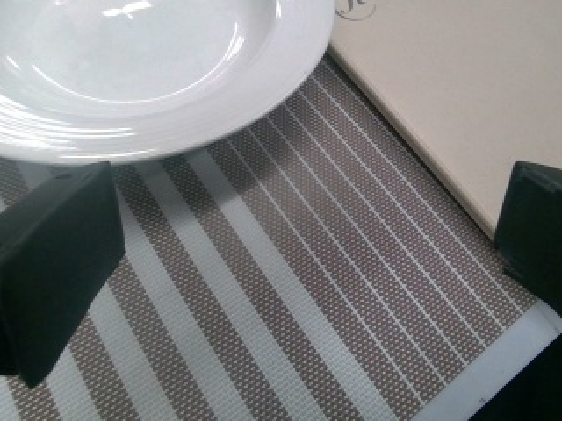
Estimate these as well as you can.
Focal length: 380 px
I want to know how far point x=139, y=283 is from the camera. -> Maybe 6.2 inches.
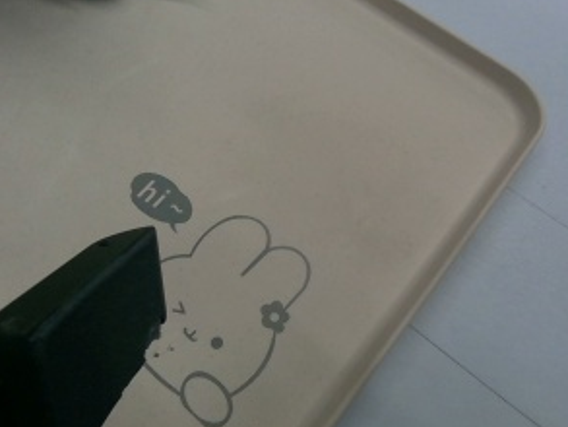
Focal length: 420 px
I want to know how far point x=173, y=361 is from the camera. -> Maybe 6.5 inches.
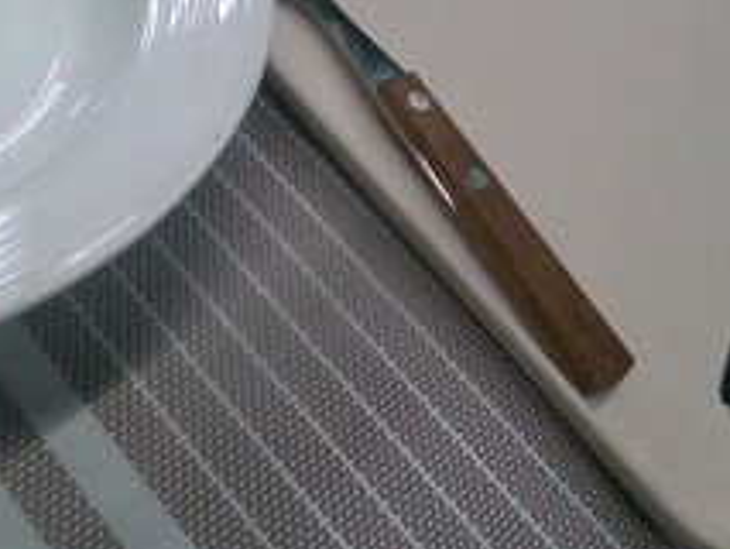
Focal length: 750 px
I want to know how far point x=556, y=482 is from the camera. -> Maybe 7.0 inches.
